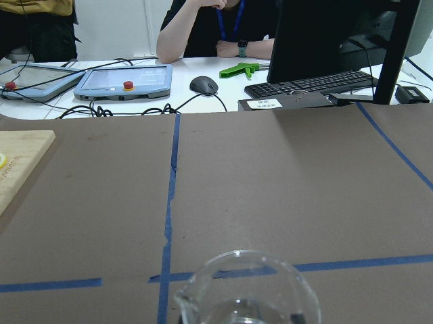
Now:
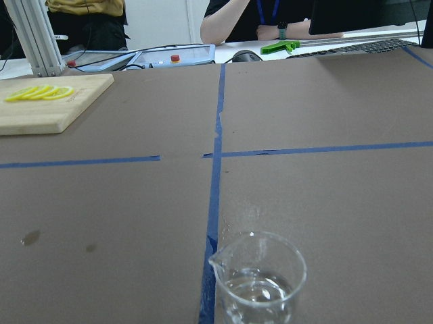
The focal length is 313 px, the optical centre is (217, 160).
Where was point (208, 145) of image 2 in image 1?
[156, 260]
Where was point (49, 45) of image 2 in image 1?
out of view
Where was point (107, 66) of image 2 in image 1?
[52, 90]
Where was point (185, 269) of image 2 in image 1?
out of view
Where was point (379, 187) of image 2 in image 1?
out of view
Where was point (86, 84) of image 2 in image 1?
[22, 149]
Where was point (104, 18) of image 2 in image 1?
[50, 19]
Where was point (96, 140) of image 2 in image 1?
[30, 247]
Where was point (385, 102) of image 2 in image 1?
[337, 192]
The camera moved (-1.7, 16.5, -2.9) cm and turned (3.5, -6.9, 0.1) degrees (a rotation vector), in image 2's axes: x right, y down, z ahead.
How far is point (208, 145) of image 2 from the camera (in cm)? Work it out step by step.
Same point in image 1: (156, 260)
Lens distortion: small
Corrected for the turn = (156, 260) rotated by (-3.5, 6.9, -0.1) degrees = (194, 280)
Disparity in y = 280 − 145 = 135 px
Pixels from centre = 280 − 160 = 120 px
Depth = (focal length × move down − pixels from centre × move ahead) ÷ disparity = (313 × 16.5 − 120 × (-2.9)) ÷ 135 = (5164.5 − (-348)) ÷ 135 = 5512.5 ÷ 135 = 40.8 cm
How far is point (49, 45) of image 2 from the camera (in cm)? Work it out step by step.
Same point in image 1: out of view, so can't triangulate
Depth ≈ 67.7 cm
